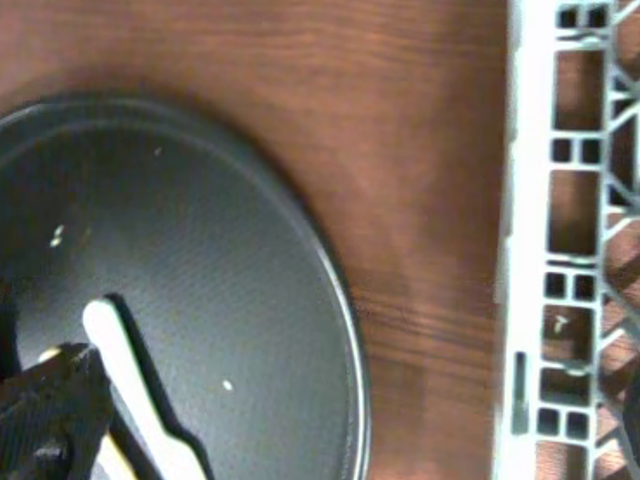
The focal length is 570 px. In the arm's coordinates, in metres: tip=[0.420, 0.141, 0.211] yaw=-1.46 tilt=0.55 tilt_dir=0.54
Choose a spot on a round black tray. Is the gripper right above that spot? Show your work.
Round black tray: pixel (101, 196)
Going straight down, the gripper lands at: (469, 260)
Error right in the image ≈ -0.236 m
Error up in the image ≈ 0.034 m
Image right, in the arm's axes = (cos(yaw), sin(yaw)) = (cos(-1.46), sin(-1.46)) = (0.111, -0.994)
Image up, in the arm's axes = (-sin(yaw), cos(yaw)) = (0.994, 0.111)
Move = error right * image right + error up * image up = -0.236 * (0.111, -0.994) + 0.034 * (0.994, 0.111) = (0.008, 0.238) m
New position = tip + move = (0.420, 0.141) + (0.008, 0.238) = (0.428, 0.379) m
Distance to move = sqrt(0.008^2 + 0.238^2) = 0.238 m
Lined up (within 0.02 m)? 0.238 >= 0.02, so no
